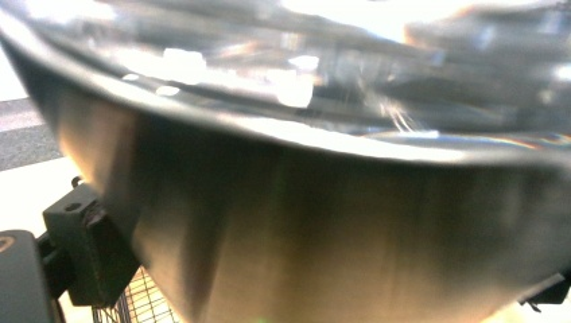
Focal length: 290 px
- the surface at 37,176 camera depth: 34.6 cm.
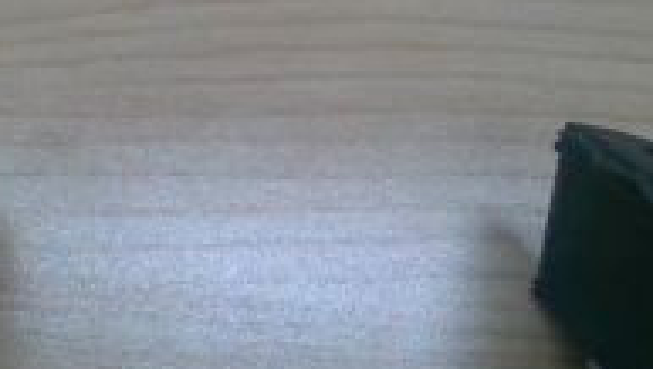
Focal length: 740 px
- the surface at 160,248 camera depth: 10.5 cm.
